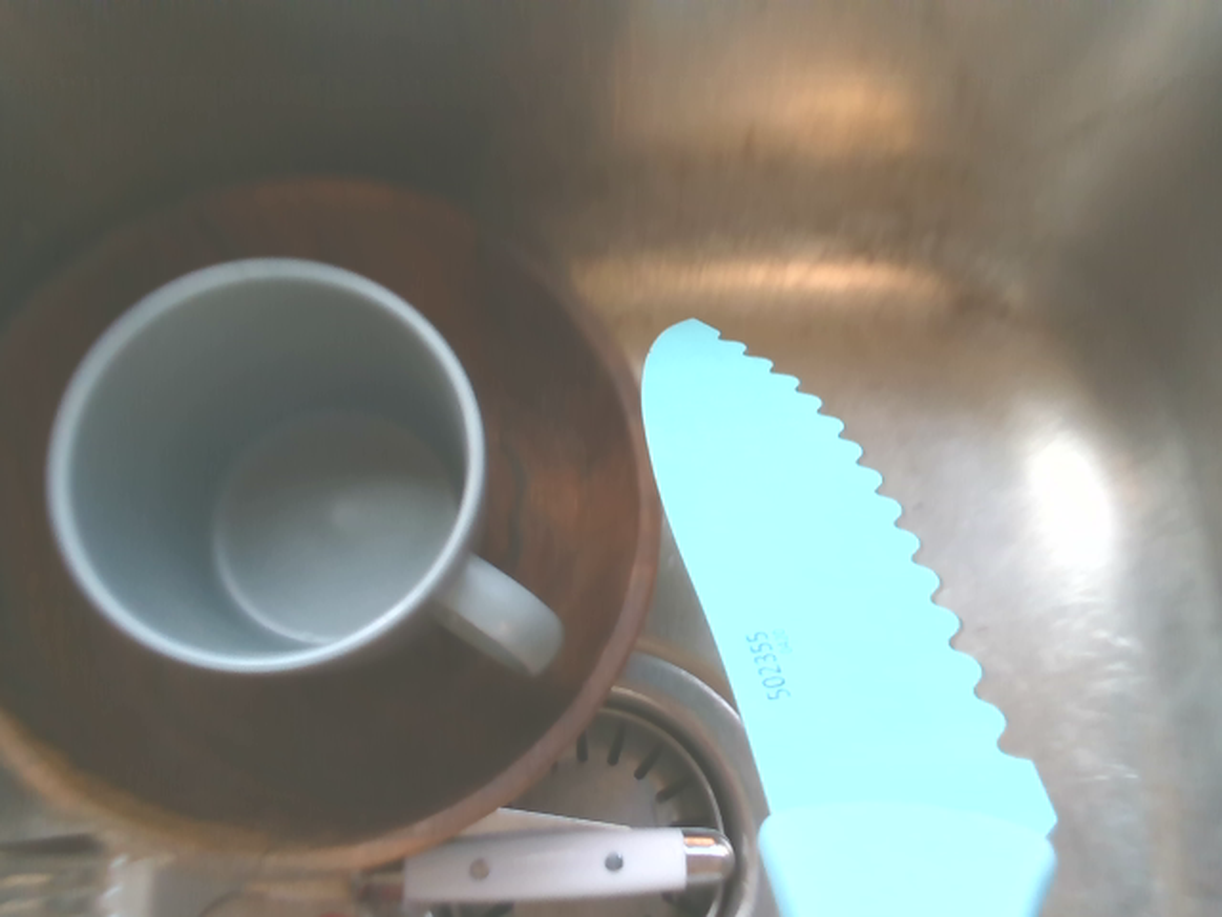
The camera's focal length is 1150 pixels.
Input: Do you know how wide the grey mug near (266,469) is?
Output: 9.3 centimetres
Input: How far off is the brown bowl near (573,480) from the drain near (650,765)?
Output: 8.4 centimetres
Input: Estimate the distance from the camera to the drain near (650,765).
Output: 32.9 centimetres
